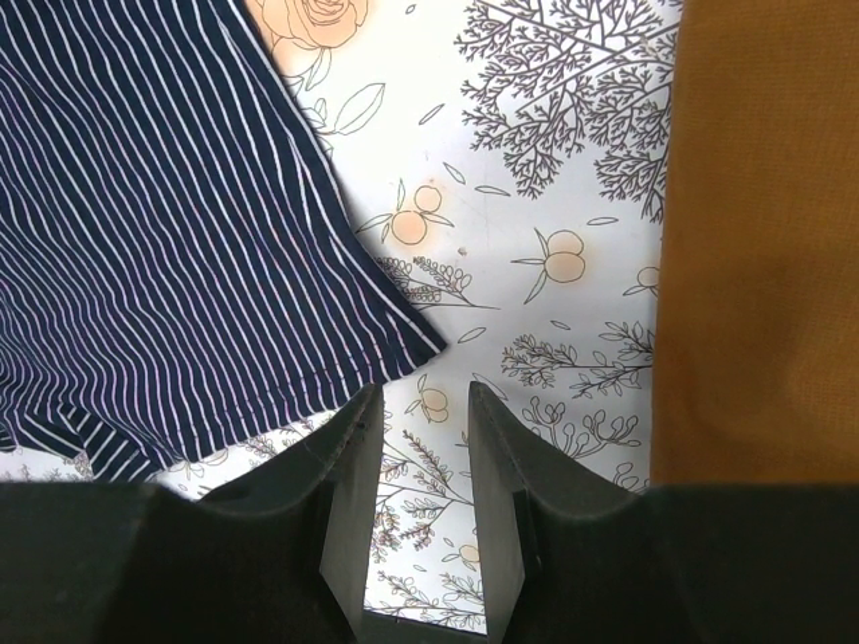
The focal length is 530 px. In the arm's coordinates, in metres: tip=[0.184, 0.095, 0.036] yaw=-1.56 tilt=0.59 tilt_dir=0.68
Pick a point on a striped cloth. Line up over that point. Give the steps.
Striped cloth: at (195, 302)
Spot straight below the gripper: (457, 356)
Gap right in the image ≈ -0.108 m
Gap up in the image ≈ 0.004 m
Image right, in the arm's axes = (cos(yaw), sin(yaw)) = (cos(-1.56), sin(-1.56)) = (0.011, -1.000)
Image up, in the arm's axes = (-sin(yaw), cos(yaw)) = (1.000, 0.011)
Move = gap right × image right + gap up × image up = -0.108 × (0.011, -1.000) + 0.004 × (1.000, 0.011) = (0.003, 0.108) m
Goal = tip + move = (0.184, 0.095) + (0.003, 0.108) = (0.187, 0.203) m
Length of the move = √(0.003² + 0.108²) = 0.108 m
Lined up already (within 0.02 m)? 0.108 ≥ 0.02, so no
